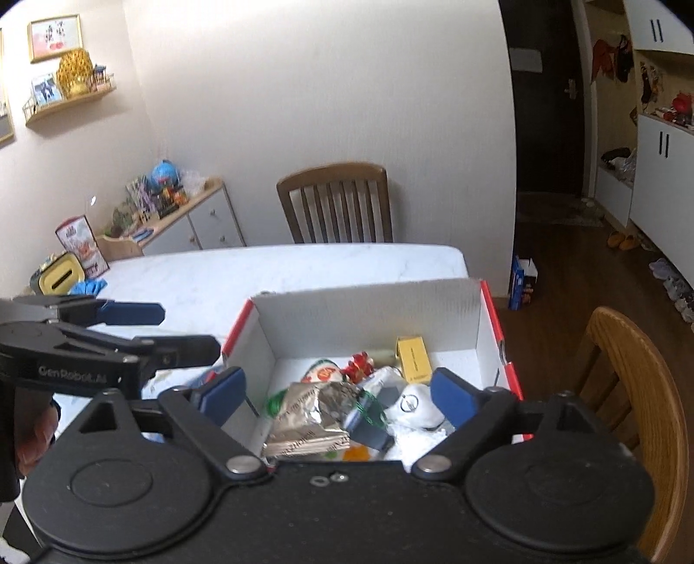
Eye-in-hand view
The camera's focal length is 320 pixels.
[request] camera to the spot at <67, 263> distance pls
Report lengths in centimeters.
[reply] 79.3 centimeters
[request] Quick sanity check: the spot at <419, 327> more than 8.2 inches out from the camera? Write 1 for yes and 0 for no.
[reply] 1
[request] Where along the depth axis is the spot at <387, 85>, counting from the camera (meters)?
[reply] 1.012 meters
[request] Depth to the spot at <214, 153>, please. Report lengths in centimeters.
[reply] 132.7 centimeters
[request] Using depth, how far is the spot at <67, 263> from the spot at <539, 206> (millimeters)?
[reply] 2989 millimeters
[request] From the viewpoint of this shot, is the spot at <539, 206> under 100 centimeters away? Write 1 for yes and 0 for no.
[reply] 0
